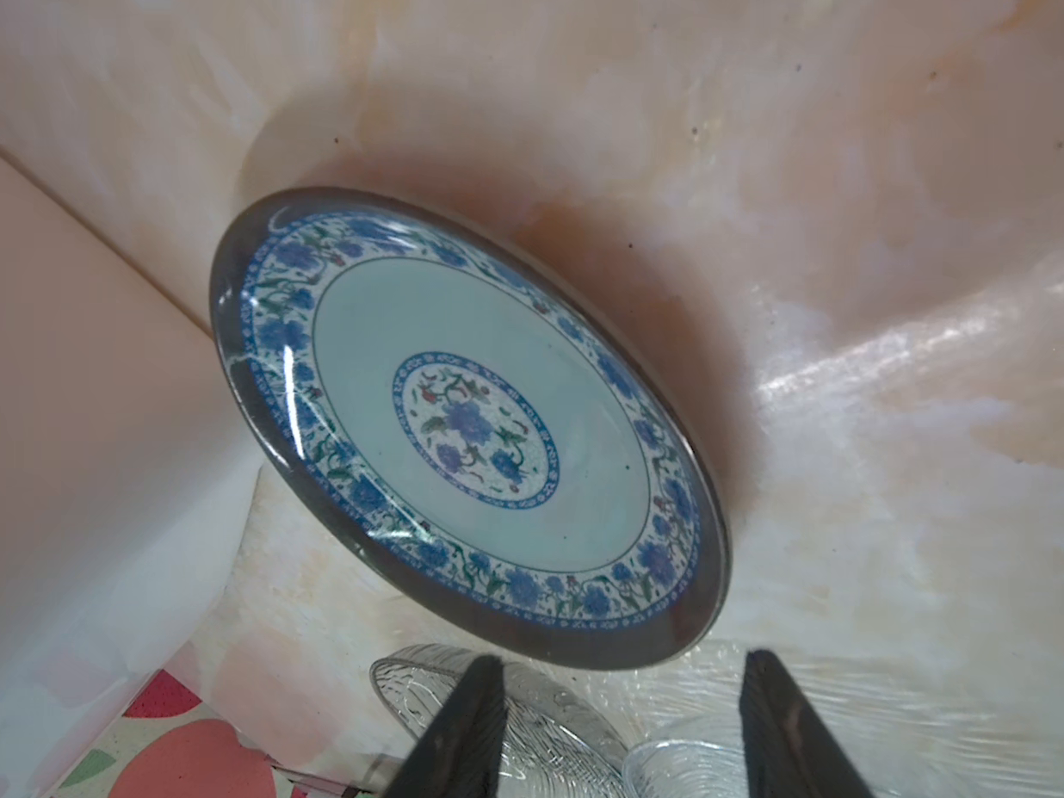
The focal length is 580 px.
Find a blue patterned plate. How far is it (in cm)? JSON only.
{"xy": [454, 416], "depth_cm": 15.9}
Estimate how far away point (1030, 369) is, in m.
0.098
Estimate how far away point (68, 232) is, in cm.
18.2
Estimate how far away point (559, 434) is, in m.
0.148
